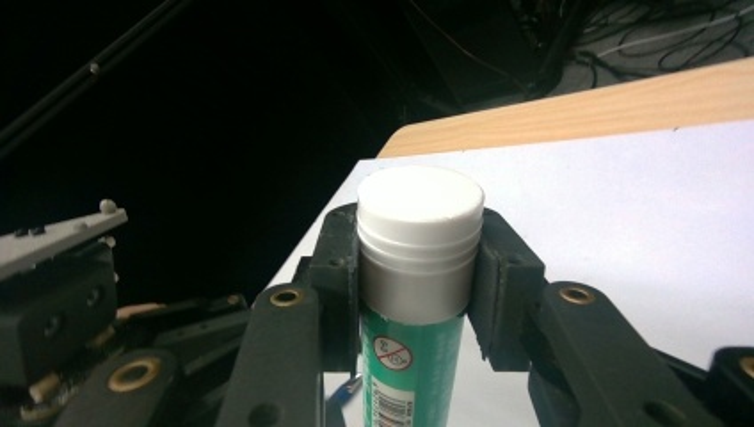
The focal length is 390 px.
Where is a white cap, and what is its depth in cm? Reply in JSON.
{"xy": [422, 221], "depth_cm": 7.5}
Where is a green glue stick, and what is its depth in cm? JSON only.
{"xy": [409, 374], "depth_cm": 9.1}
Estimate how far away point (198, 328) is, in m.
0.171
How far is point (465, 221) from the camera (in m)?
0.078
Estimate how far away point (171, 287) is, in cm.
100.7
